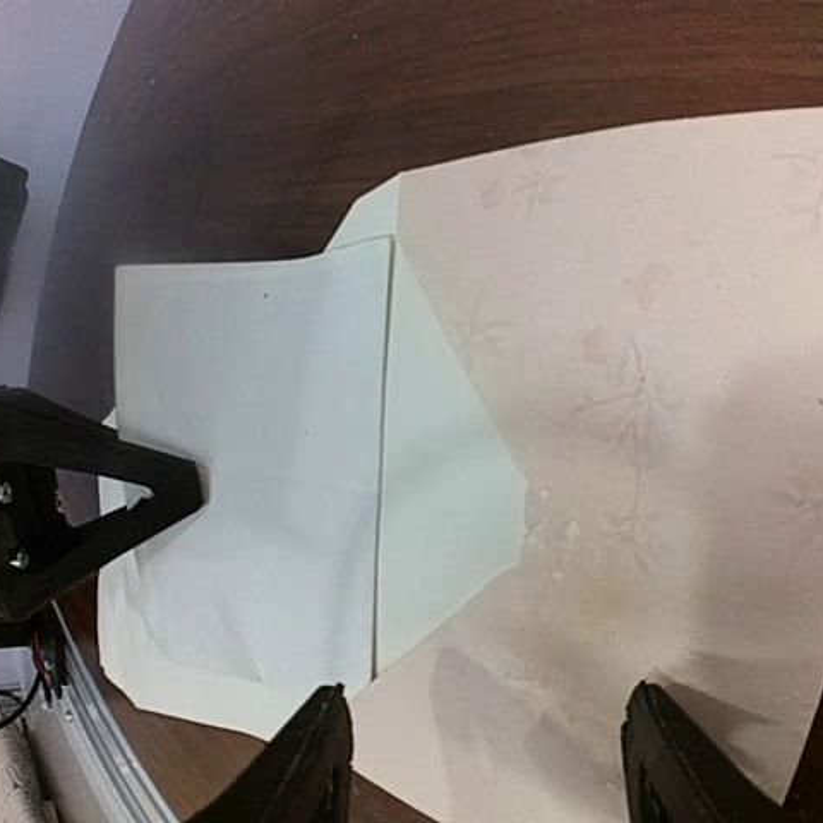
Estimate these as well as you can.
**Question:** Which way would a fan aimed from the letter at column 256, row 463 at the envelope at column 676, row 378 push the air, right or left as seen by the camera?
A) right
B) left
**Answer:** A) right

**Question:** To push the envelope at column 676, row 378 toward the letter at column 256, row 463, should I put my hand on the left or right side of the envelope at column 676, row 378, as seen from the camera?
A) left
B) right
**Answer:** B) right

